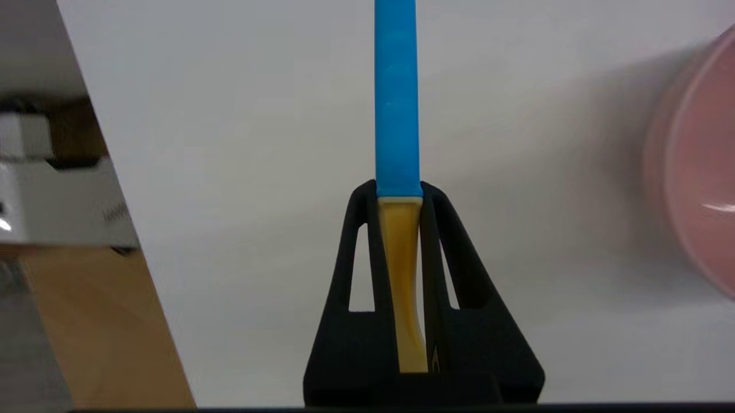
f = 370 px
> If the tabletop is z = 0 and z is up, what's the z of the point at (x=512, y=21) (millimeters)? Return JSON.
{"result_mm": 0}
